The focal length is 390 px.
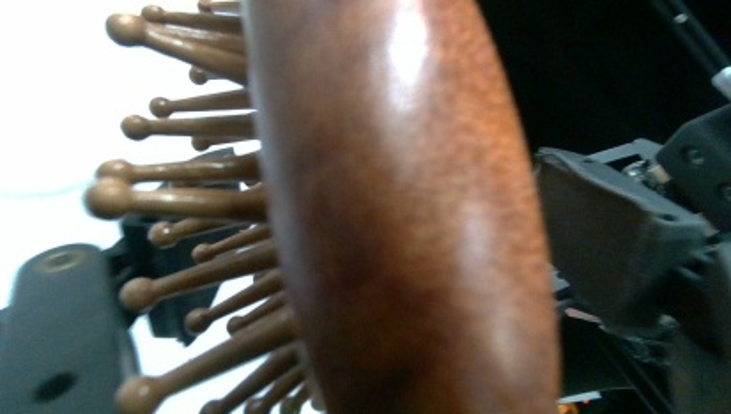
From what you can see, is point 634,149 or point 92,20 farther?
point 92,20

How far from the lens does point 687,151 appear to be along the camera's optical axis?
16.5 centimetres

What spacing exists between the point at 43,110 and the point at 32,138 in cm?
2.4

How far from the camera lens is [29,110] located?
8.79 inches

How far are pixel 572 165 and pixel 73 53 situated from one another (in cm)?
32.2

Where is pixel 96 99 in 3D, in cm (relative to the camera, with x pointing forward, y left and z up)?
(25.4, 18.0, 7.2)

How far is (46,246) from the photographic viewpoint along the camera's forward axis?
19.4 centimetres

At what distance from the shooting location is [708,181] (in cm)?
16.1

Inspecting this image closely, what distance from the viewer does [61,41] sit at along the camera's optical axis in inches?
10.29

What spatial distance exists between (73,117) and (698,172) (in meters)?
0.335

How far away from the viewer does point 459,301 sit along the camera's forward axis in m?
0.043

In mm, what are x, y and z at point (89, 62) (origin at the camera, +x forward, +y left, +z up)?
(266, 194, 101)

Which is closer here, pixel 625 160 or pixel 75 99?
pixel 625 160

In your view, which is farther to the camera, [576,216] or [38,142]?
[38,142]

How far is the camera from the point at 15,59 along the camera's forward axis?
9.26 inches

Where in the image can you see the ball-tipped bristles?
(165, 202)

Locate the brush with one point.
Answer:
[402, 214]

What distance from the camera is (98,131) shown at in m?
0.242

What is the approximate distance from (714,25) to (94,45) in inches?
48.39
